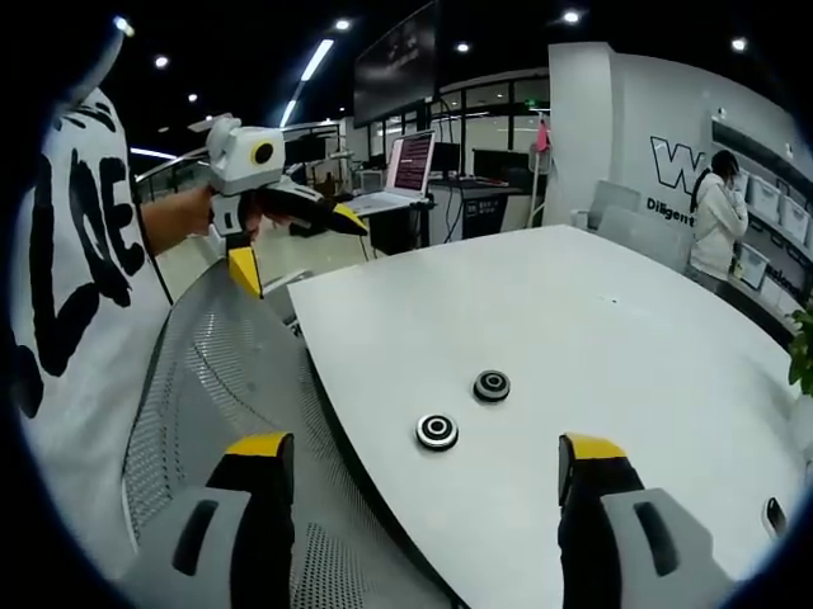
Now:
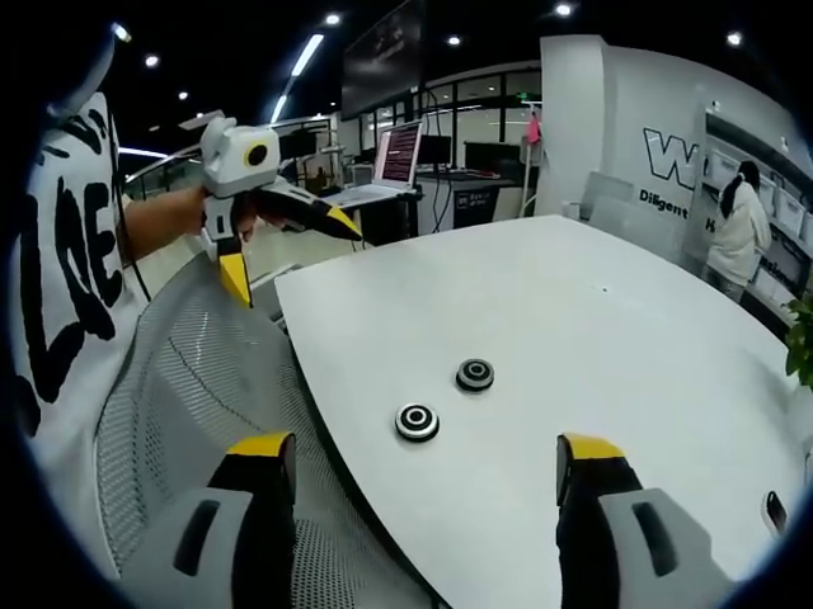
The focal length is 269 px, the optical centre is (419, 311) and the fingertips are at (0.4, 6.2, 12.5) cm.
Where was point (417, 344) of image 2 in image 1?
[433, 355]
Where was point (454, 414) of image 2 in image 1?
[472, 424]
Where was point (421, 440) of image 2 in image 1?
[440, 449]
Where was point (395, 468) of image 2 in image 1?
[416, 476]
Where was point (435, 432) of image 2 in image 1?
[454, 441]
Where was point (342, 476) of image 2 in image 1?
[360, 481]
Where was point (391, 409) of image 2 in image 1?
[412, 419]
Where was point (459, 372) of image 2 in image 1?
[476, 383]
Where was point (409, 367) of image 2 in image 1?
[427, 377]
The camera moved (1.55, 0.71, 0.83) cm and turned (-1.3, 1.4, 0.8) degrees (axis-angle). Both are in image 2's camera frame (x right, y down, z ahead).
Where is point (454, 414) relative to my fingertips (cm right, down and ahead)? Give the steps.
Same point in image 1: (472, 424)
Lens distortion: too large to triangulate
Depth ≈ 27.4 cm
Right of the camera ≈ 3.7 cm
Down from the camera ≈ 11.1 cm
Offset = (right, down, depth) - fingertips = (3.7, 11.1, 27.4) - (0.4, 6.2, 12.5) = (3.3, 4.9, 14.9) cm
Between the fingers? no
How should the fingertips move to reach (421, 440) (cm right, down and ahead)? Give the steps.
Same point in image 1: (440, 449)
Lens distortion: too large to triangulate
Depth ≈ 24.0 cm
Right of the camera ≈ 0.1 cm
Down from the camera ≈ 12.5 cm
Offset = (right, down, depth) - fingertips = (0.1, 12.5, 24.0) - (0.4, 6.2, 12.5) = (-0.3, 6.3, 11.5) cm
Between the fingers? no
